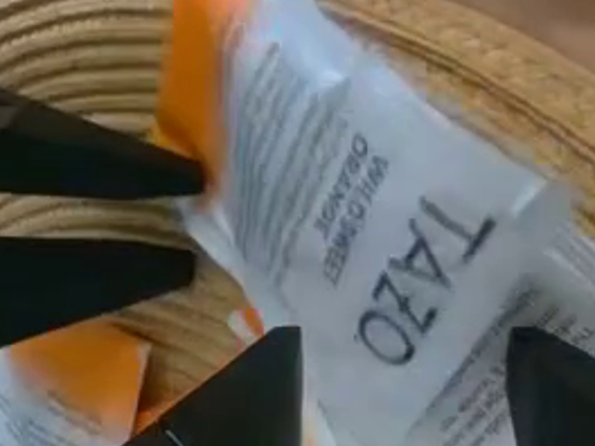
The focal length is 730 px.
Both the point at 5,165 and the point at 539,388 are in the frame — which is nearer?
the point at 539,388

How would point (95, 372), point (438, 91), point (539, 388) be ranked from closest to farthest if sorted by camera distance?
point (539, 388), point (438, 91), point (95, 372)

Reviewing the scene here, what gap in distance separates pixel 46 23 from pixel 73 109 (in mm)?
21

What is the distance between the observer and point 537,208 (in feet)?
0.325

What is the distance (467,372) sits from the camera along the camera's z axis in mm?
112

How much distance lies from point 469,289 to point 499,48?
36 millimetres

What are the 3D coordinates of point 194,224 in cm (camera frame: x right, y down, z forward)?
(-2.0, 0.0, 15.0)

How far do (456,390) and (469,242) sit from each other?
25 millimetres

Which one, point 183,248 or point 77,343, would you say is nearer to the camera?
point 183,248

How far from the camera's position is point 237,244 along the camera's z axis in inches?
5.50

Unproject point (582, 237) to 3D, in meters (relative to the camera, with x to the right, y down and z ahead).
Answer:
(0.039, 0.002, 0.098)

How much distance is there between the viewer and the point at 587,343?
10.1 centimetres

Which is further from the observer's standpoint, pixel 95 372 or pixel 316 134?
pixel 95 372

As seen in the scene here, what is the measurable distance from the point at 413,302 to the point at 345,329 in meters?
0.014

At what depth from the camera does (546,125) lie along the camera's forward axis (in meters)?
0.106

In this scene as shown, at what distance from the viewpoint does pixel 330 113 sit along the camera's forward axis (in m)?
0.113

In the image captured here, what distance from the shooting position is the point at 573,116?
0.341 feet

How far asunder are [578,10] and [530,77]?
1.1 centimetres

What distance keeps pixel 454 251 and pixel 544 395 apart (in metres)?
0.025

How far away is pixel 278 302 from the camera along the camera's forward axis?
0.431ft

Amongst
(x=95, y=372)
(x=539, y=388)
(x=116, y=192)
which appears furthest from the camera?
(x=95, y=372)

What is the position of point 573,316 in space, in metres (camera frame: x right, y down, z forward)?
(0.039, 0.013, 0.100)

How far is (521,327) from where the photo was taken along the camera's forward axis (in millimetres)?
105
